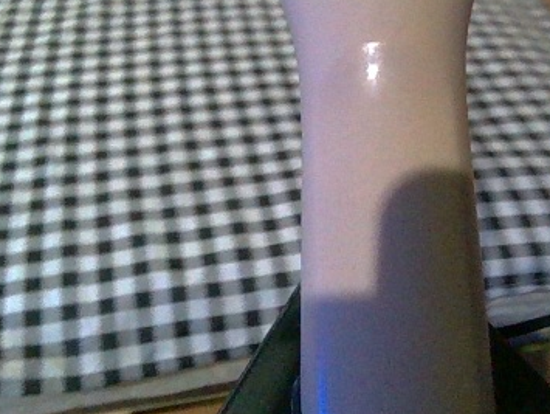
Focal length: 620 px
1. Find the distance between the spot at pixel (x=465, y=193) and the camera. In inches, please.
3.0 in
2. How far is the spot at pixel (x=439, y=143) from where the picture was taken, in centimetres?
7.6 cm
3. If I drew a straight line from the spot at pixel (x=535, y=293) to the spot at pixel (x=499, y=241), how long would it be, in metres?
0.042 m
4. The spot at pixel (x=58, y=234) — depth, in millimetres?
395 mm
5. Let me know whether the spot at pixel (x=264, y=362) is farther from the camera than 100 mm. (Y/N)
N
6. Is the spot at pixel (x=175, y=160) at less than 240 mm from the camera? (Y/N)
N
